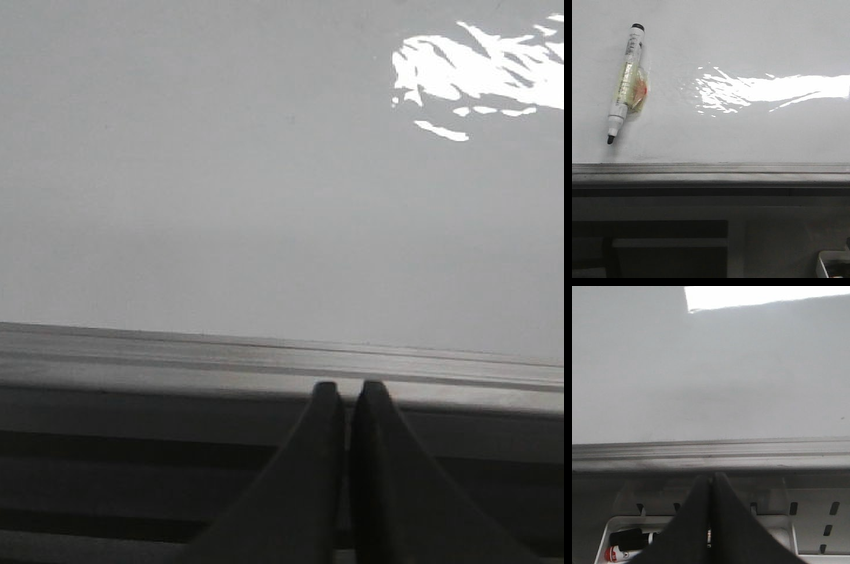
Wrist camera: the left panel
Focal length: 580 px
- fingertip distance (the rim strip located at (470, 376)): 8 cm.
